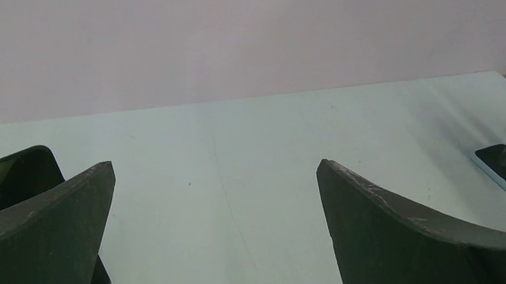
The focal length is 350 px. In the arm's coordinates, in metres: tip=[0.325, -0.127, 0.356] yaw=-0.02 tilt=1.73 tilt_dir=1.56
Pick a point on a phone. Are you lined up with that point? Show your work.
Phone: at (12, 180)
Spot straight below the gripper: below the picture
Error right in the picture ≈ -0.222 m
Error up in the picture ≈ 0.135 m
Picture right, in the arm's axes = (cos(yaw), sin(yaw)) = (cos(-0.02), sin(-0.02)) = (1.000, -0.020)
Picture up, in the arm's axes = (-sin(yaw), cos(yaw)) = (0.020, 1.000)
Move = error right * picture right + error up * picture up = -0.222 * (1.000, -0.020) + 0.135 * (0.020, 1.000) = (-0.219, 0.139) m
Target = tip + move = (0.325, -0.127) + (-0.219, 0.139) = (0.106, 0.012) m
Distance to move = sqrt((-0.219)^2 + 0.139^2) = 0.259 m
Lined up (within 0.02 m)? 0.259 >= 0.02, so no
